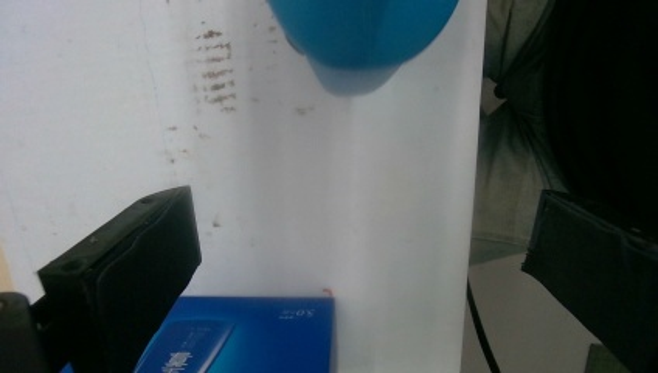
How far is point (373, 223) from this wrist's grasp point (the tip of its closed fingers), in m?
0.227

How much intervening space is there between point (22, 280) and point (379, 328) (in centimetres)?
40.2

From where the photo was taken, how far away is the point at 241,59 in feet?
0.994

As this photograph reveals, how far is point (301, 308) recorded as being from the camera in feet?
1.125

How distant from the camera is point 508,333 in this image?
3.653 ft

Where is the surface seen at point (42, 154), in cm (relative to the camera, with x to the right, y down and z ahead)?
(-28.8, -3.3, 33.6)

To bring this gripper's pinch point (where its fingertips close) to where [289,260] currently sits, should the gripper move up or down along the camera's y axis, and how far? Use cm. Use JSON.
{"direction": "down", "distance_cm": 6.9}

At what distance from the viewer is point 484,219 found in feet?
1.486

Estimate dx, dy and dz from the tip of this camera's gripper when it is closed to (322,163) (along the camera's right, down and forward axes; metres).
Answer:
(-0.017, -0.029, 0.210)

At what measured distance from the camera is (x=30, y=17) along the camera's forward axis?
30.3 cm

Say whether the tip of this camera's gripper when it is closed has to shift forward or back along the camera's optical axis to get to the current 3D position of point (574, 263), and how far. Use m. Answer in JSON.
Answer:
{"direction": "back", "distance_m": 0.039}

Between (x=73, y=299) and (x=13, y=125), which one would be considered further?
(x=13, y=125)

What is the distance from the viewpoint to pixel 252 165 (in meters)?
0.327

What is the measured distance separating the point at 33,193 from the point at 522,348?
134.6 cm

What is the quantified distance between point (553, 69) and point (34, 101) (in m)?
0.536

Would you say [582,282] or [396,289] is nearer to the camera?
[582,282]

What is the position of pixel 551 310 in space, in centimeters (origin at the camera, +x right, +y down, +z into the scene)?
(72.3, 40.0, 108.6)

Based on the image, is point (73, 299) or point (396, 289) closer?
point (73, 299)

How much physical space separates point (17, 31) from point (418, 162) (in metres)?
0.387

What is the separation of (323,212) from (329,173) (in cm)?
4.0

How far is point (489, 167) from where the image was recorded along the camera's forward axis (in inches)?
18.02

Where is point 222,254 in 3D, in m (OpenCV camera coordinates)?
(-0.112, 0.070, 0.353)

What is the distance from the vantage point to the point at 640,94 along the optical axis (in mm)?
304

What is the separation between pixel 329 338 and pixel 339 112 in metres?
0.204

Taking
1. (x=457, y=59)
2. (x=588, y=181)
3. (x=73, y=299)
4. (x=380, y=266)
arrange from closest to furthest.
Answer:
(x=73, y=299) → (x=457, y=59) → (x=380, y=266) → (x=588, y=181)

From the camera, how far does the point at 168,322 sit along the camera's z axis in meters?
0.325

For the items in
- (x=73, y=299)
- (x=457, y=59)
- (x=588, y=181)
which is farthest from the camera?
(x=588, y=181)
